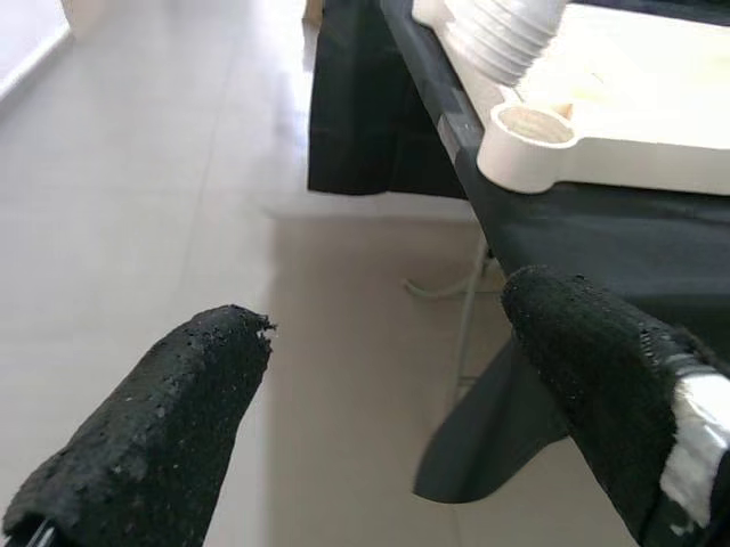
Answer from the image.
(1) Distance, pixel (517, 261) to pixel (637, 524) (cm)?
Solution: 24.7 centimetres or so.
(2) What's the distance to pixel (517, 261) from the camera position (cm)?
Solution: I'd estimate 30.2 centimetres.
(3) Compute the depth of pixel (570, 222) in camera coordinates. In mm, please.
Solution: I'd say 328 millimetres.
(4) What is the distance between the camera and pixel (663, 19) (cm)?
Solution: Roughly 62.4 centimetres from the viewpoint.
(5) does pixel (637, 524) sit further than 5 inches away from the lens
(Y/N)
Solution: N
